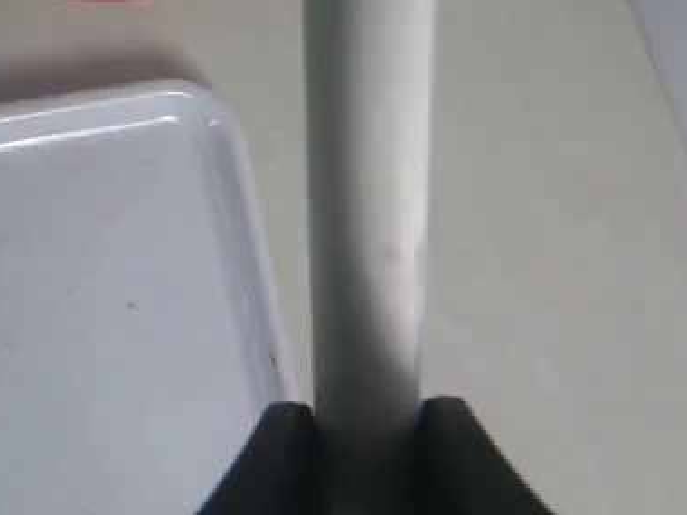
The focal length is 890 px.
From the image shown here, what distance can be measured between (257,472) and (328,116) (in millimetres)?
39

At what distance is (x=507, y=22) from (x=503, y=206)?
10.0 centimetres

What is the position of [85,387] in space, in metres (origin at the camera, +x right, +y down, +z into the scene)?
(-0.101, 0.051, 0.354)

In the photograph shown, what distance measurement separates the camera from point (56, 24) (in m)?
0.348

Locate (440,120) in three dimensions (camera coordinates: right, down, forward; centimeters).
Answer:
(5.0, -7.1, 45.5)

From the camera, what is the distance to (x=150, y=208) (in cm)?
36.4

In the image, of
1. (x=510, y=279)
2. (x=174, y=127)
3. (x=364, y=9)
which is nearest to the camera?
(x=364, y=9)

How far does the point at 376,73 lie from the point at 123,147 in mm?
286

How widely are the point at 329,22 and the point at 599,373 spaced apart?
18.63 inches

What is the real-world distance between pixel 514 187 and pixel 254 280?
166 millimetres

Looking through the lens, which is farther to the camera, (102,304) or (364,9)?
(102,304)

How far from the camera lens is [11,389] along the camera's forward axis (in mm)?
338

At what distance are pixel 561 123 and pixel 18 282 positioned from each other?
12.13 inches

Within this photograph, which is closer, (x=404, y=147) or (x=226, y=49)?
(x=404, y=147)

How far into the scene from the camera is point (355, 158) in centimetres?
9.0

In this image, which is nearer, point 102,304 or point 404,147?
point 404,147

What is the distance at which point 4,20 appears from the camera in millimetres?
338

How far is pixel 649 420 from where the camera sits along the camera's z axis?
55.1cm

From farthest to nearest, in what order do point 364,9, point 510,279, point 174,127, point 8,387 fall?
point 510,279
point 174,127
point 8,387
point 364,9

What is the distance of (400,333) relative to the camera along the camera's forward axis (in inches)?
3.87

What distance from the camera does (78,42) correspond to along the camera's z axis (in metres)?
0.352

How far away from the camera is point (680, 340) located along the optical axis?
1.855ft

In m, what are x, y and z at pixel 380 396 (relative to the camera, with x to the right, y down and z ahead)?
(0.004, 0.016, 0.101)
